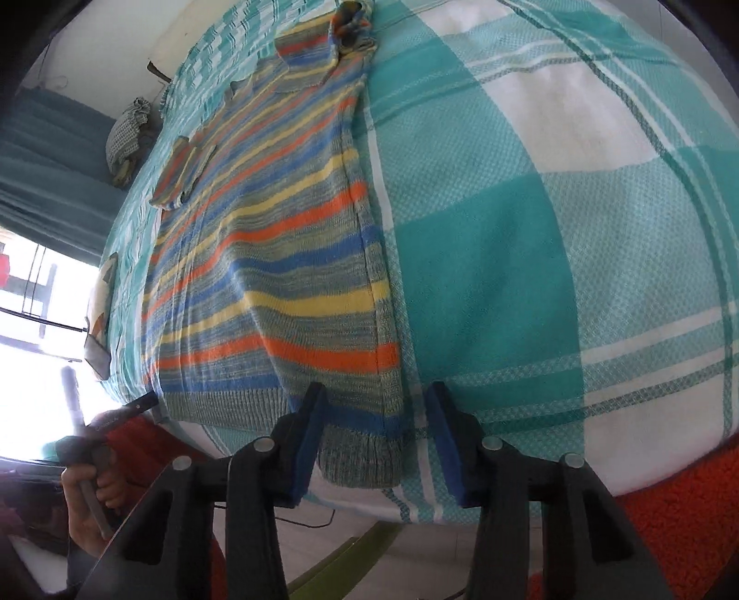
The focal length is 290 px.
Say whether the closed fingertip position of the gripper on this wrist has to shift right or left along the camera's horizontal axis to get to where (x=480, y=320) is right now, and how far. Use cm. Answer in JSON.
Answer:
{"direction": "right", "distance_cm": 3.9}

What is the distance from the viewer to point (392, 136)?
0.133 m

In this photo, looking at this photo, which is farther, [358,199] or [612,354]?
[358,199]

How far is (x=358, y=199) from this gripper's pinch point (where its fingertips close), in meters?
0.096

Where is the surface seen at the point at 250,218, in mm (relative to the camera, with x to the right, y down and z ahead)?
(-85, -68, 177)

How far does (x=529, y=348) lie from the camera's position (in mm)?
92

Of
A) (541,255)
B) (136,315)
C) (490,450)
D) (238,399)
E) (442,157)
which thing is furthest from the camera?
(136,315)

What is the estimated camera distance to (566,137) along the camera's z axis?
0.282ft

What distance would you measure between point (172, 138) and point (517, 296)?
106.0 cm

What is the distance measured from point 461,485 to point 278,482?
1.94 inches

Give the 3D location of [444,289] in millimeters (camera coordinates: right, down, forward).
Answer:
(28, -11, 109)

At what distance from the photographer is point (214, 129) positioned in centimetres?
31.8

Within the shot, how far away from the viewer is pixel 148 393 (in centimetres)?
26.0

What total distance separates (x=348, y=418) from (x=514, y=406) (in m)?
0.068

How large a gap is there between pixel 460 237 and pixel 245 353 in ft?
0.436

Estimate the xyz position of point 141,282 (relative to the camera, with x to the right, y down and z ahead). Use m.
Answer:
(-0.382, -0.057, 0.353)

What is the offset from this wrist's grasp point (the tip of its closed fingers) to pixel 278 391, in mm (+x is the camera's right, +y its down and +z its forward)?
(-51, 3, 12)

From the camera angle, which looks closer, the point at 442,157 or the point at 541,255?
the point at 541,255

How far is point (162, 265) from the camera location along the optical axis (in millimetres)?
273

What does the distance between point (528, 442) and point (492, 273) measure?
0.068 meters

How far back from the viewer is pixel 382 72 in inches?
6.14

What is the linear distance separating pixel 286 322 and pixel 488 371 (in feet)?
0.314

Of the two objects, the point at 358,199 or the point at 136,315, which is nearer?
the point at 358,199

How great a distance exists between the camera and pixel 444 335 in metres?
0.108

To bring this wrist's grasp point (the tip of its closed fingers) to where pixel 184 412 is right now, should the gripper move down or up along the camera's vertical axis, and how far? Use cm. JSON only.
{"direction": "down", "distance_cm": 5.0}

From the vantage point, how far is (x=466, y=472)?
6.5cm

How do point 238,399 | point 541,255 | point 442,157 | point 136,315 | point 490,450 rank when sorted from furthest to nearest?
1. point 136,315
2. point 238,399
3. point 442,157
4. point 541,255
5. point 490,450
